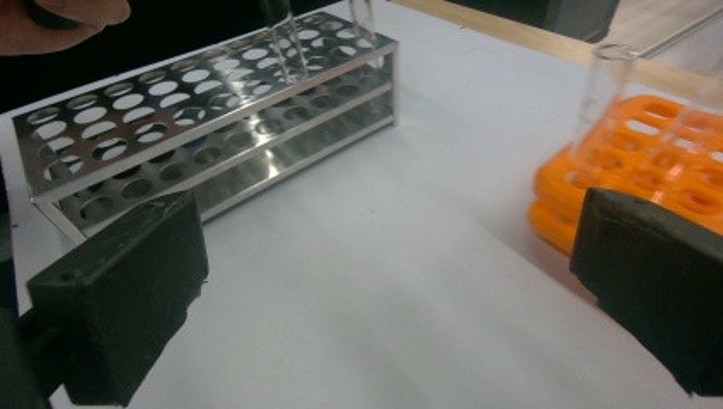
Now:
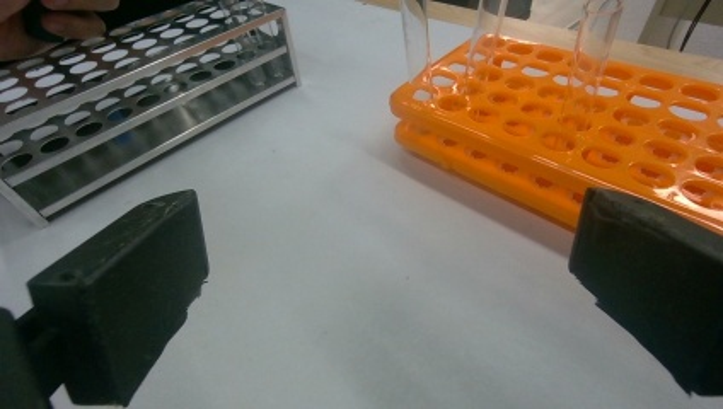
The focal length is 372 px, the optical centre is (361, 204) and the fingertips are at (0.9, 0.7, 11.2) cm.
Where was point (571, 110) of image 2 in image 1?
out of view
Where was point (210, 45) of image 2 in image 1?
[311, 84]
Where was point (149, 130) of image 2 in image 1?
[233, 174]
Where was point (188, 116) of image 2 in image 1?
[274, 158]
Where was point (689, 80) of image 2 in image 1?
out of view
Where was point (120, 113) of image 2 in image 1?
[205, 154]
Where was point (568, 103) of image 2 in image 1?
out of view
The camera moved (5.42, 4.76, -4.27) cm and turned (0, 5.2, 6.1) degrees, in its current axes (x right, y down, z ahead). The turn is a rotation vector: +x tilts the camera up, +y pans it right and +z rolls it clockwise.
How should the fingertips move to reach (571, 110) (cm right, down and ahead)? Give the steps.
Match in image 1: out of view, so can't triangulate
Estimated depth ~ 20.5 cm
Right of the camera = (x - centre x) * depth / focal length = (571 - 361) * 20.5 / 372 = 11.6 cm
Down from the camera = (y - centre y) * depth / focal length = (110 - 204) * 20.5 / 372 = -5.2 cm
Offset = (right, down, depth) - fingertips = (11.6, -5.2, 20.5) - (0.9, 0.7, 11.2) = (10.7, -5.9, 9.3) cm
Would closing now pinch that exact spot? no
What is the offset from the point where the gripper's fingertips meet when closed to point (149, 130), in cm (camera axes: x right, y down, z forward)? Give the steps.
Match in image 1: (233, 174)
Lens distortion: small
With the camera's turn undone = (233, 174) rotated by (0, -5.2, -6.1) degrees = (191, 189)
Disparity in y = 189 - 130 = 59 px
Pixels from centre = 189 - 204 = -15 px
Depth = (focal length * move down - pixels from centre * move ahead) / disparity = (372 * 4.76 - (-15) * (-4.27)) / 59 = (1770.72 - 64.05) / 59 = 1706.67 / 59 = 28.9 cm
Right of the camera ~ -16.6 cm
Down from the camera ~ -5.8 cm
Offset = (right, down, depth) - fingertips = (-16.6, -5.8, 28.9) - (0.9, 0.7, 11.2) = (-17.5, -6.5, 17.7) cm
Would closing now pinch that exact spot? no
